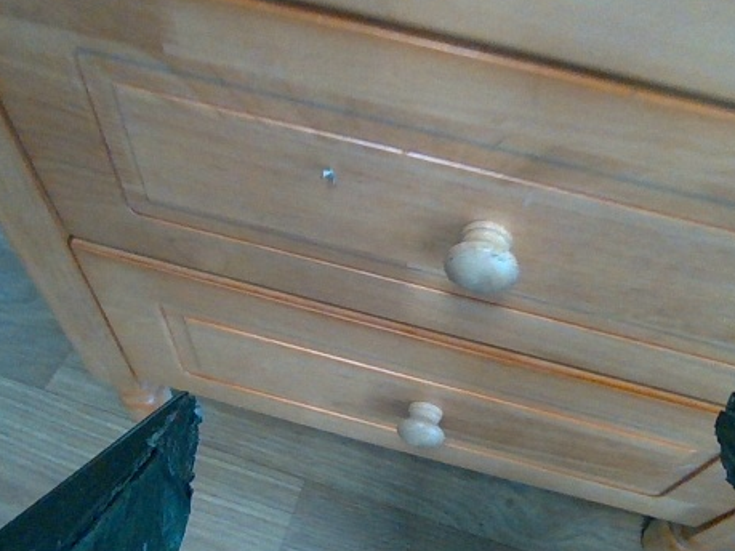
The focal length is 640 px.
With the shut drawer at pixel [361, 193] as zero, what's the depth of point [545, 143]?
around -1.5 inches
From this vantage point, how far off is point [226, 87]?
around 7.9 inches
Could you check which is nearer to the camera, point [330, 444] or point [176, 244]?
point [176, 244]
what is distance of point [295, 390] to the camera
around 14.7 inches
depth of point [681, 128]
around 6.7 inches
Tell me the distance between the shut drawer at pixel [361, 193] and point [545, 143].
around 2.6 inches
